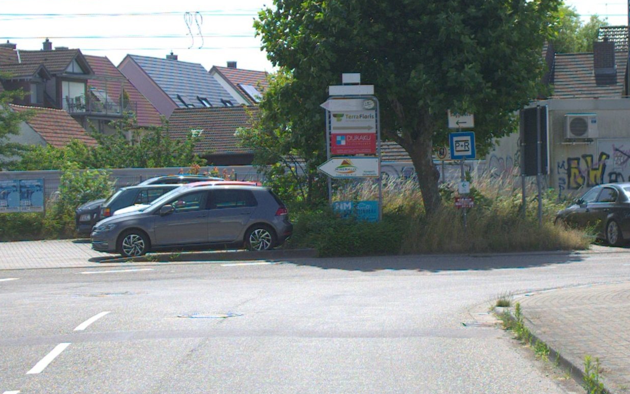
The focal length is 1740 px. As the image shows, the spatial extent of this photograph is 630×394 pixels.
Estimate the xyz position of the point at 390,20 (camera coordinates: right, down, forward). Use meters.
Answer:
(1.65, -3.81, 37.89)

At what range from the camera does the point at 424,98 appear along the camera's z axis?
39723mm

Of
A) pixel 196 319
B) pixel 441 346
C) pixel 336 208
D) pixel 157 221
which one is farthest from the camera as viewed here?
pixel 336 208

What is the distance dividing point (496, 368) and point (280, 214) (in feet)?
70.7

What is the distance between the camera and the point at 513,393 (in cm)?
1312

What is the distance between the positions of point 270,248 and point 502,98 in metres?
6.56

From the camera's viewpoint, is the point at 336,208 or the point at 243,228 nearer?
the point at 243,228

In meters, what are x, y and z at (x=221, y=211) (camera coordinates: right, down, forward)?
(-1.94, 0.30, 36.20)

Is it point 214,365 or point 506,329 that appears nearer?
point 214,365

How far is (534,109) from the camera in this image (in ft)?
129

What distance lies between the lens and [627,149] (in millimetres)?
45691

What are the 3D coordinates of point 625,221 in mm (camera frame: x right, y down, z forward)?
(6980, 553, 39021)

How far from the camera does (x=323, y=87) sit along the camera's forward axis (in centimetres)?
3969

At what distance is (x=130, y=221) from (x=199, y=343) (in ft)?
61.8

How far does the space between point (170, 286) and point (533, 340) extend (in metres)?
11.1

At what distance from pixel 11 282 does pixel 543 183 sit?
20.6 meters

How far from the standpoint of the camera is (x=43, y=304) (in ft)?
80.1

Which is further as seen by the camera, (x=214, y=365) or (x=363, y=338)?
(x=363, y=338)

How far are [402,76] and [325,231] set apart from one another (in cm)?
375

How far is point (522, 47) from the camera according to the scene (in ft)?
121

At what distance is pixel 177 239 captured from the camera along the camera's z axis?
118 ft

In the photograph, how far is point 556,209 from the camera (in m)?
38.5

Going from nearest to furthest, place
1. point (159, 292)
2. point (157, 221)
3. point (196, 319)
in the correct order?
point (196, 319), point (159, 292), point (157, 221)
